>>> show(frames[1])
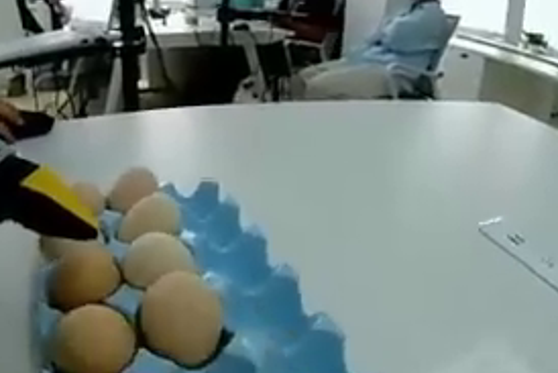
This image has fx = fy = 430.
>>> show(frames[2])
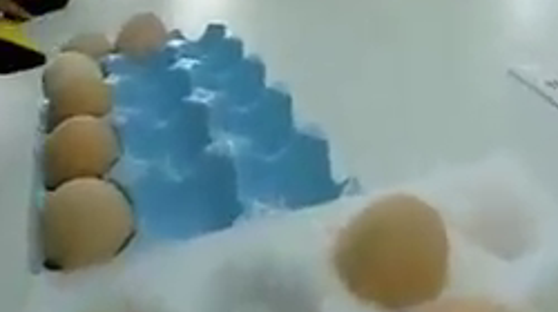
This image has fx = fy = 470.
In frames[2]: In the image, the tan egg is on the right.
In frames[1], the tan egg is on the left.
